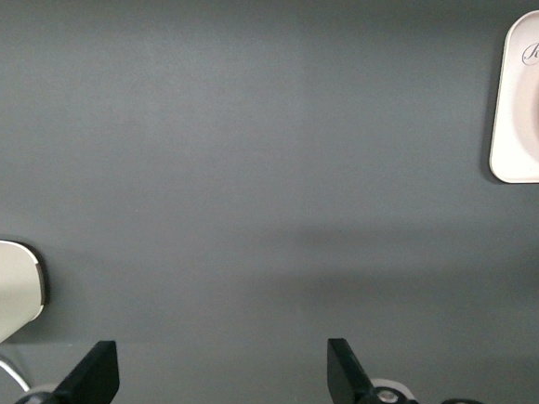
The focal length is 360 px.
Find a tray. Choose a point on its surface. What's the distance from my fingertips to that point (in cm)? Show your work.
Where the fingertips would meet: at (223, 362), depth ≈ 16.4 cm
Tray: at (518, 112), depth ≈ 48.8 cm
Ahead = object depth - fingertip depth = 48.8 - 16.4 = 32.4 cm
Right of the fingertips ≈ 38.2 cm
Down from the fingertips ≈ -21.8 cm
Straight-line distance = √(ahead² + right² + down²) = √(32.4² + 38.2² + (-21.8)²) = 54.6 cm
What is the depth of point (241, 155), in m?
0.522
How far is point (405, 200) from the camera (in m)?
0.527
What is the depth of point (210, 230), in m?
0.549
